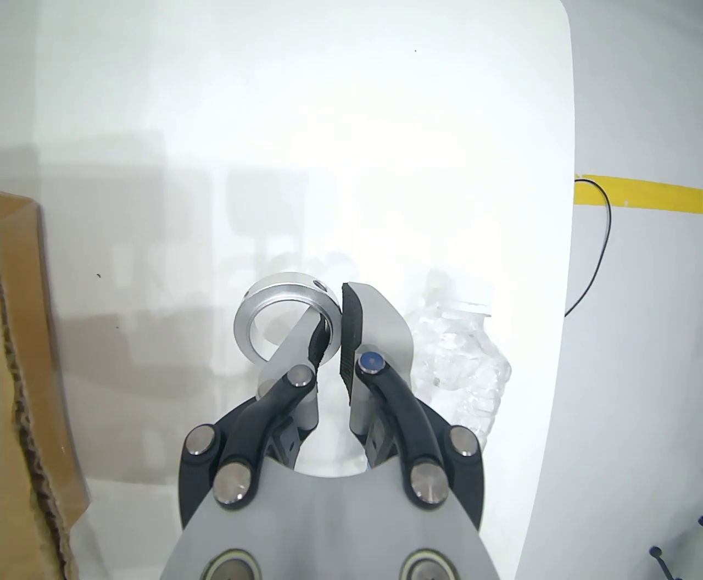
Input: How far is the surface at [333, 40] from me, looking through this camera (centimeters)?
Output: About 16.3 cm from the camera.
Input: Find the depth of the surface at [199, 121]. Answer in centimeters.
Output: Estimated at 15.8 cm.
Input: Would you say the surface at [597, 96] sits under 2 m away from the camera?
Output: yep
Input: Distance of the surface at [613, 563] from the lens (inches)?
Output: Estimated at 42.1 in.
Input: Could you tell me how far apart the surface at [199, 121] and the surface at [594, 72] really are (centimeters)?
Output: Looks like 123.5 cm.
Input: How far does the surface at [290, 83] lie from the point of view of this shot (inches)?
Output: It's 6.3 in away.
